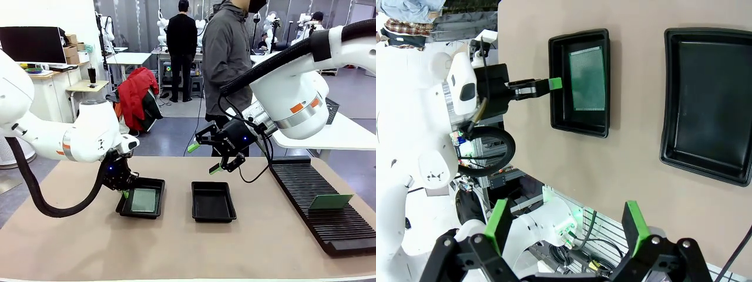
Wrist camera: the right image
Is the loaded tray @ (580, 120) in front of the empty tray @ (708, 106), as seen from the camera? No.
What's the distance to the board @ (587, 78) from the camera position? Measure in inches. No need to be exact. Depth: 15 inches.
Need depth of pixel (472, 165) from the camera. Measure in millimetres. Its depth is about 1643 millimetres.
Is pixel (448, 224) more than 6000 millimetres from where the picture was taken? No.
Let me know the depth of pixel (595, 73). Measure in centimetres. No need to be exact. I'd say 37 centimetres.
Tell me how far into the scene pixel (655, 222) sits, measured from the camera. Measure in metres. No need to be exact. 0.34 metres or so.
